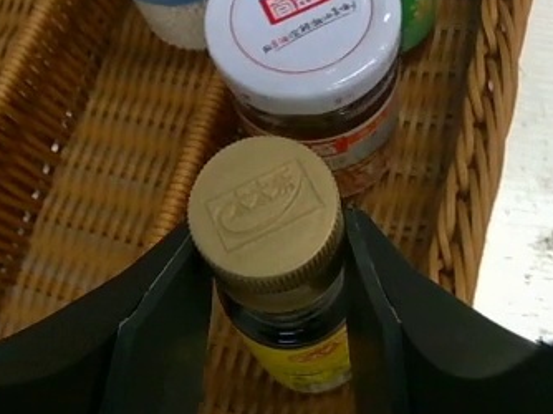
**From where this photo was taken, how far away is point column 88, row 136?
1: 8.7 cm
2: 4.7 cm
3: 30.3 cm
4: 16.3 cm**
3: 30.3 cm

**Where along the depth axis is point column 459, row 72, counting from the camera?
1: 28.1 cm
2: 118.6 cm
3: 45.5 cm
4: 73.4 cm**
1: 28.1 cm

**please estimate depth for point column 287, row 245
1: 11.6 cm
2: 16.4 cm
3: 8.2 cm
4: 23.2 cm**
1: 11.6 cm

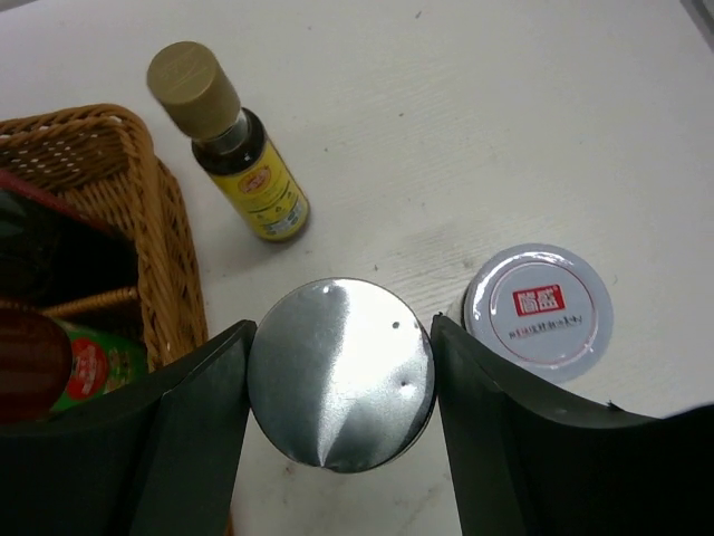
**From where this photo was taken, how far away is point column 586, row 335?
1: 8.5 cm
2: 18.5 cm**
2: 18.5 cm

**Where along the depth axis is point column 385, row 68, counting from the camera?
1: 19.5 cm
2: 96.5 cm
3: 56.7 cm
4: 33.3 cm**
4: 33.3 cm

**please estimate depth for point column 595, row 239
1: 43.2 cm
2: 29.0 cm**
2: 29.0 cm

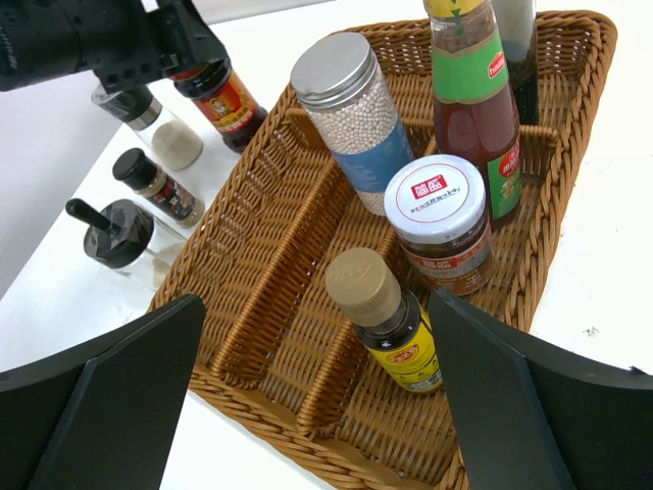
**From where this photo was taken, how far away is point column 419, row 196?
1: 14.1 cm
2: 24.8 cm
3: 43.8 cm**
2: 24.8 cm

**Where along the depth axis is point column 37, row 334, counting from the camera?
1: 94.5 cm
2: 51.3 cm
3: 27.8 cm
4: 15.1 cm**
2: 51.3 cm

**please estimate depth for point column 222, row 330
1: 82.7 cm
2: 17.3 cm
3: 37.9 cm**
3: 37.9 cm

